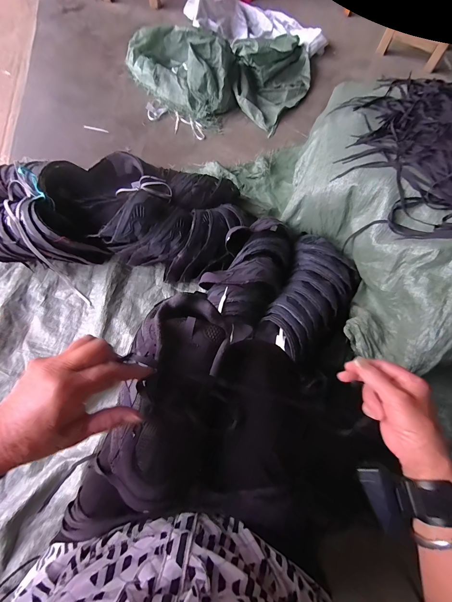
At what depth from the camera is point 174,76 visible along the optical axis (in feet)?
3.810

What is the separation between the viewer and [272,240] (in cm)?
75.1

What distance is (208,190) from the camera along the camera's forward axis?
826mm

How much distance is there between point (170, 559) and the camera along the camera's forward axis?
0.239 meters

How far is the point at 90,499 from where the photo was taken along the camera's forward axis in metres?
0.328

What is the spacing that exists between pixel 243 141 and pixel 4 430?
1.202 m

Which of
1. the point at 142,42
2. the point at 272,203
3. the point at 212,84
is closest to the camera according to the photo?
the point at 272,203

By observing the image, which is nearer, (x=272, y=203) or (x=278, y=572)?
(x=278, y=572)

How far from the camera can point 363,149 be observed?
0.681 m

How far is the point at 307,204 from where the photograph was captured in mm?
777

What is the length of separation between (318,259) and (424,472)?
552 millimetres

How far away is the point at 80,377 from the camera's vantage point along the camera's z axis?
233mm

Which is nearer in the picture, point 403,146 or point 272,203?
point 403,146

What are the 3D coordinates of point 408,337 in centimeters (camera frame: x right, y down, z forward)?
(38.7, 7.8, 57.7)

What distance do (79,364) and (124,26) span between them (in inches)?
82.71

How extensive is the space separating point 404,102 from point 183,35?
1129 mm

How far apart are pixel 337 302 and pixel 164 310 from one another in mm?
503

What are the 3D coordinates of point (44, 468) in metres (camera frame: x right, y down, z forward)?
(-0.439, 0.406, 0.659)

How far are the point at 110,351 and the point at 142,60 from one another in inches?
57.18

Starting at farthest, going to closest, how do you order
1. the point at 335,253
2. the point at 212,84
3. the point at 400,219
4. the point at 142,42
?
the point at 142,42, the point at 212,84, the point at 335,253, the point at 400,219

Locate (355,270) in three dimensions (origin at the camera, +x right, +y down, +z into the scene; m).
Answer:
(0.363, -0.087, 0.764)

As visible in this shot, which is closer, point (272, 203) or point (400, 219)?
point (400, 219)

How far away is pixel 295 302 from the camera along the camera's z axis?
0.688 m
